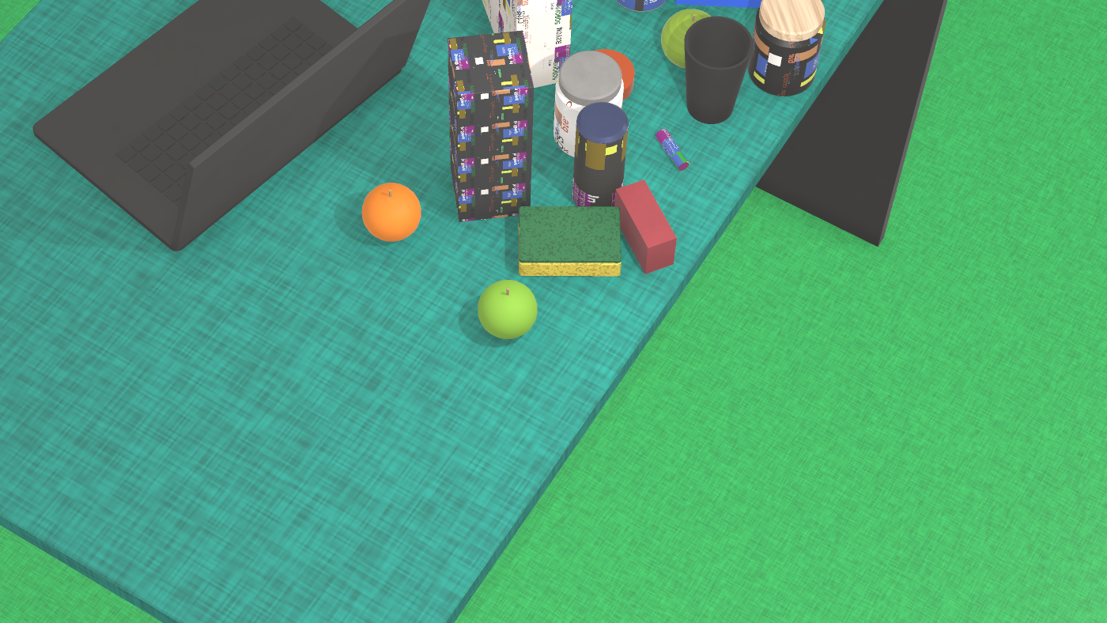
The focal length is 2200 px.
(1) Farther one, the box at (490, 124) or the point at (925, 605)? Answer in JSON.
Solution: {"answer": "point at (925, 605)"}
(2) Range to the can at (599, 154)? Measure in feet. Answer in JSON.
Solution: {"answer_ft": 7.4}
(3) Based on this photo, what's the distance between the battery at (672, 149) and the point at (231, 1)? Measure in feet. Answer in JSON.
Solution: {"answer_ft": 1.7}
